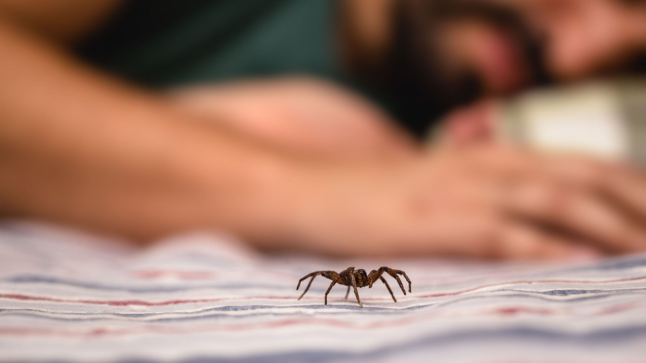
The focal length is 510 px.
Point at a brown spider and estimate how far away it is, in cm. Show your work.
Position in the image: (356, 281)
Opposite edges: (298, 282), (409, 280)
Span in pixels = √((409 - 298)² + (282 - 280)²) = 111 px
True span ≈ 4.0 cm
Distance = focal length · true span / span in pixels = 510 · 4.0 / 111 = 18.4 cm
